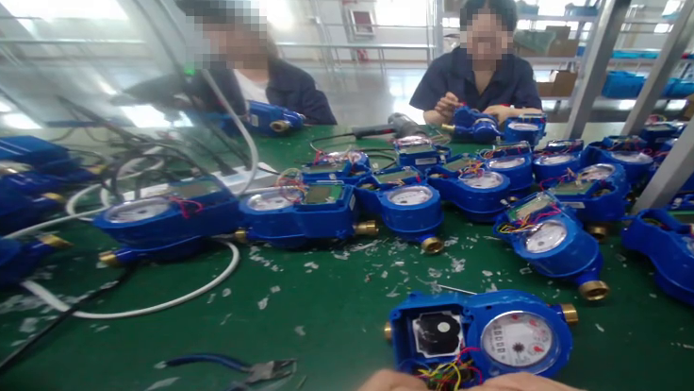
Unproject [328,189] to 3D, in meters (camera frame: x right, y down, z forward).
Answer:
(-0.021, -0.009, 0.445)

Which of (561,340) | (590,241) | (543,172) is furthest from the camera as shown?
(543,172)

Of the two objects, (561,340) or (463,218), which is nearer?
(561,340)

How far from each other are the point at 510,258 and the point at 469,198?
134 millimetres

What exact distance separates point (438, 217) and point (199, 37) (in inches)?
41.33

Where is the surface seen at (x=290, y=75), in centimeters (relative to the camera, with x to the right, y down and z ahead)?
(-17.4, -57.7, 131.0)

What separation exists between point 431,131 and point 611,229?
733 millimetres

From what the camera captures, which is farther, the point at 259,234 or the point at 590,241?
the point at 259,234

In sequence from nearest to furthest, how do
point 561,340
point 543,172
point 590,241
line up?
1. point 561,340
2. point 590,241
3. point 543,172

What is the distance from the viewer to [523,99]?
1010mm

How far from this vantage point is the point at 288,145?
40.15 inches

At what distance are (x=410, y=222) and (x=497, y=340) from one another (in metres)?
0.235

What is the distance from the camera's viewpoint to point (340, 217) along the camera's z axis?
1.365 feet

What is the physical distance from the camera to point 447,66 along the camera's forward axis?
41.67 inches

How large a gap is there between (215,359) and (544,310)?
33.3 cm

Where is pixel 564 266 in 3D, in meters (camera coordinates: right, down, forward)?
(0.235, 0.103, 0.261)

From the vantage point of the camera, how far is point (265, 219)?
0.444 meters

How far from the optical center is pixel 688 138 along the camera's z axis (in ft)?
0.823

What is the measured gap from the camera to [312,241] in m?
0.505

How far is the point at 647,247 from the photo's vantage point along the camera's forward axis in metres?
0.251

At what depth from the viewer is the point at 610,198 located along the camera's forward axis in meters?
0.318

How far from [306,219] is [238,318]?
169mm
